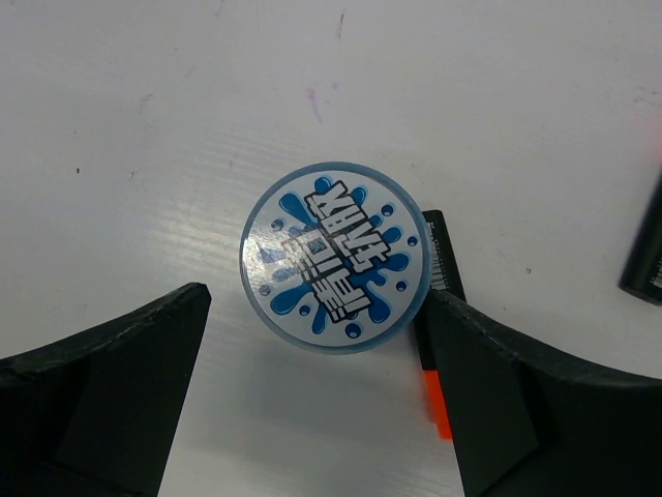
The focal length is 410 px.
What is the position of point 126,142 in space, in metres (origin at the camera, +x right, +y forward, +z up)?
(-0.103, 0.204, 0.056)

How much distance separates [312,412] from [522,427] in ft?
0.43

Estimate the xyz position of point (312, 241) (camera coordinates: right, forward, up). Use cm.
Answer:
(-0.6, 13.2, 0.3)

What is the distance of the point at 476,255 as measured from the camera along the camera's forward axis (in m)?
0.20

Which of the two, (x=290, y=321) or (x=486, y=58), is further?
(x=486, y=58)

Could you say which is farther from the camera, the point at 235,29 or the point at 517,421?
the point at 235,29

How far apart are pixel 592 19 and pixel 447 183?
0.12 meters

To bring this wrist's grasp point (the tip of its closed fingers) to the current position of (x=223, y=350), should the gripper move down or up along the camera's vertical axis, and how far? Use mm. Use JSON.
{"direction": "down", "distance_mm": 30}

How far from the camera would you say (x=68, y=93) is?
206mm

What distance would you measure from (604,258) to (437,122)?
4.28 inches

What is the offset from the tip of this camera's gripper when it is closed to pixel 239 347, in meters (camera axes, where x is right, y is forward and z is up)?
(-0.038, 0.046, -0.029)

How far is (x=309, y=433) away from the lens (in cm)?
19.2

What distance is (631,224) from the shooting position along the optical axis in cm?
20.4

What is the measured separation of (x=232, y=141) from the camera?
205mm

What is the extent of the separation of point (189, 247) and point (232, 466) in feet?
0.35

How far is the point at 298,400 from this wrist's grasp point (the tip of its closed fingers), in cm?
7.0

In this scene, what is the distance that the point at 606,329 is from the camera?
0.653 feet

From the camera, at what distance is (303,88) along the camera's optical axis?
0.685ft

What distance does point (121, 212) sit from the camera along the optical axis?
201 mm

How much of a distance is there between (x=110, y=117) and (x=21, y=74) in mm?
52

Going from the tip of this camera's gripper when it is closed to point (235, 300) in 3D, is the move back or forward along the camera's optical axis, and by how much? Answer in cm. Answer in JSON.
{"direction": "forward", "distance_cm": 4.8}

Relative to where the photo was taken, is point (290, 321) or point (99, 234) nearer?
point (290, 321)

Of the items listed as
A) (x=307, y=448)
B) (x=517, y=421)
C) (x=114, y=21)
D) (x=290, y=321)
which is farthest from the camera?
(x=114, y=21)

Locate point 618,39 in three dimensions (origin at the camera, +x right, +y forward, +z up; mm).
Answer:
(153, 215, 114)

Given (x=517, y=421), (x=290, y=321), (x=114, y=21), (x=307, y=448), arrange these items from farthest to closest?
1. (x=114, y=21)
2. (x=307, y=448)
3. (x=290, y=321)
4. (x=517, y=421)

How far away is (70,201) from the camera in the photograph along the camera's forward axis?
20.1cm

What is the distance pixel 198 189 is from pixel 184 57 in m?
0.07
